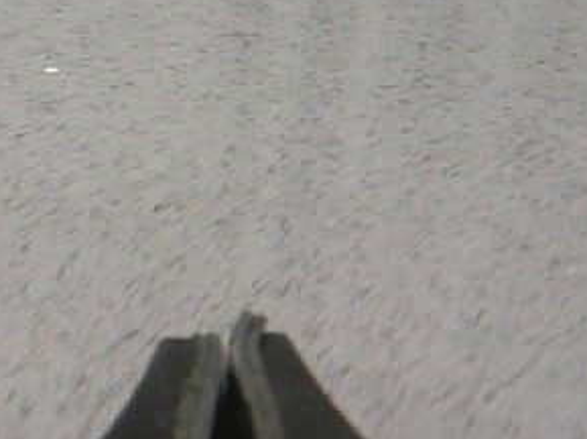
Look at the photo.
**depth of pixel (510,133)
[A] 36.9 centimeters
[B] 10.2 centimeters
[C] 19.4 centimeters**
A

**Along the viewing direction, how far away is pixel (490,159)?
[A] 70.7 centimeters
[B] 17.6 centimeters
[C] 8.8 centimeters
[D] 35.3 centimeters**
D

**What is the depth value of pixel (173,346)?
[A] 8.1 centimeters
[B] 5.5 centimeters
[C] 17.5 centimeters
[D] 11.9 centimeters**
D

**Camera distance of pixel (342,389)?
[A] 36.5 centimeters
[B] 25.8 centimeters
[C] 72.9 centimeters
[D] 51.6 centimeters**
B

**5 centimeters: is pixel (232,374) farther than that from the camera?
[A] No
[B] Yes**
B

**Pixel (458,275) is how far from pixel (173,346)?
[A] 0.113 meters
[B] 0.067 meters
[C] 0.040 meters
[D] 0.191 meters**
D

